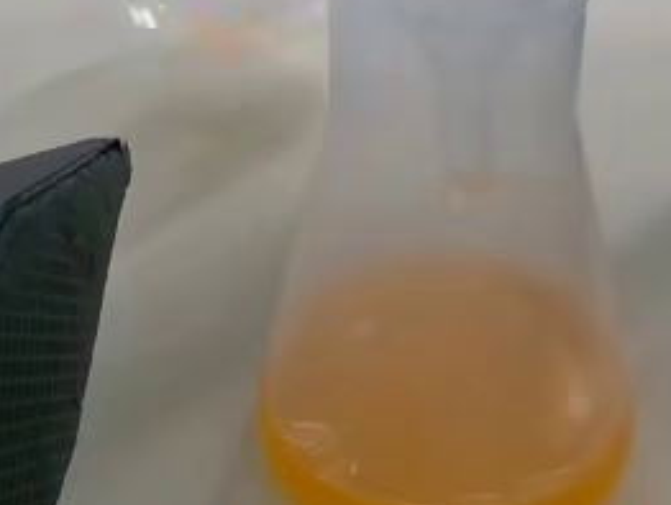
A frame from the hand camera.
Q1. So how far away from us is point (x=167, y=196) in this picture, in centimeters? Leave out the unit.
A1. 35.5

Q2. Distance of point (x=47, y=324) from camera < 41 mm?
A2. no

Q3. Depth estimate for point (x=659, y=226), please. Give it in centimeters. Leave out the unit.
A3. 32.1

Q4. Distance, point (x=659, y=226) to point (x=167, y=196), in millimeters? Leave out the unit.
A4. 169

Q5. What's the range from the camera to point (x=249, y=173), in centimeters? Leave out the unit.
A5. 35.5

